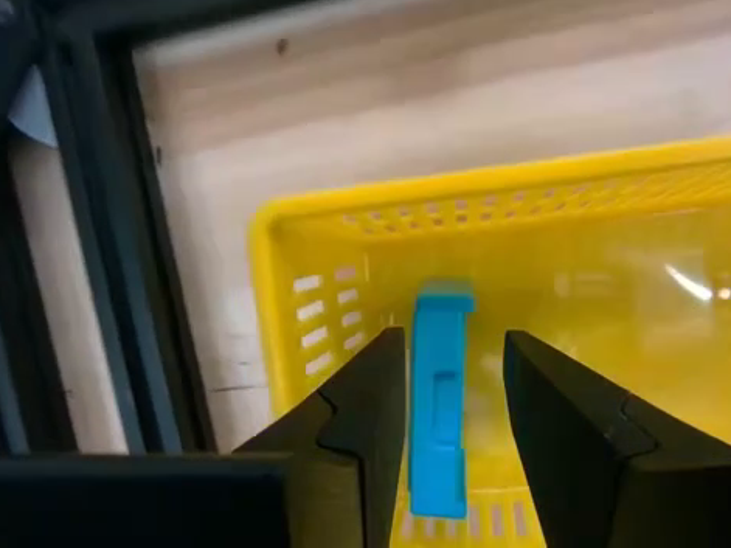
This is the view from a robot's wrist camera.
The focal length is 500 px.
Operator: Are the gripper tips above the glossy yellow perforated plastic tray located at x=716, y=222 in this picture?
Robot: nope
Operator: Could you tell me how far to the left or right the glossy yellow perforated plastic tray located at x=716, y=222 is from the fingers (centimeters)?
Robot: right by 8.3 centimeters
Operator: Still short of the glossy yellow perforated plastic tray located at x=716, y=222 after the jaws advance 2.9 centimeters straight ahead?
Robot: yep
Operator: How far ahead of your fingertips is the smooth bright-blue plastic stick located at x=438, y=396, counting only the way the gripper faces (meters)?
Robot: 0.017 meters
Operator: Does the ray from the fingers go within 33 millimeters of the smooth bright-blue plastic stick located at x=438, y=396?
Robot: yep
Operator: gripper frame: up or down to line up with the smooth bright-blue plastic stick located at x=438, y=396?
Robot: down
